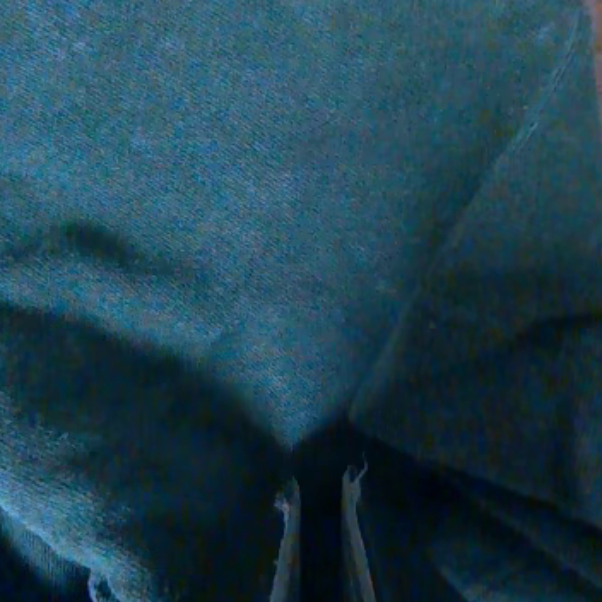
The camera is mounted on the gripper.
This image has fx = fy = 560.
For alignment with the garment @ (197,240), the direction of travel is left.
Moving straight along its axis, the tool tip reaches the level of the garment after 0.018 meters.
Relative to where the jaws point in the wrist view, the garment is 0.042 meters up.
